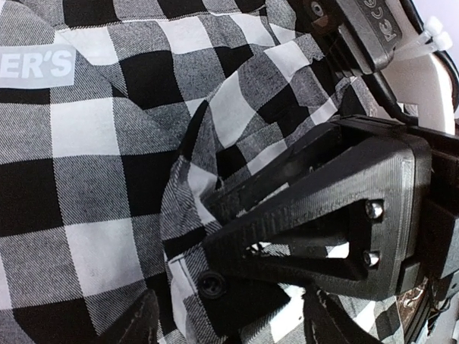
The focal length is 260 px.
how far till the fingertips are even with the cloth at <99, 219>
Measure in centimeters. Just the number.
3.5
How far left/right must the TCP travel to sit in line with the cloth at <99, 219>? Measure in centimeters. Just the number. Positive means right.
-6.6
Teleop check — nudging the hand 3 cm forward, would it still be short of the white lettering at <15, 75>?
yep
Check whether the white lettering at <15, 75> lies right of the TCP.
nope
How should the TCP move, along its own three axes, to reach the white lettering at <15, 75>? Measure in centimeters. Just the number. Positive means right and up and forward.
-12.0, 8.8, 5.4
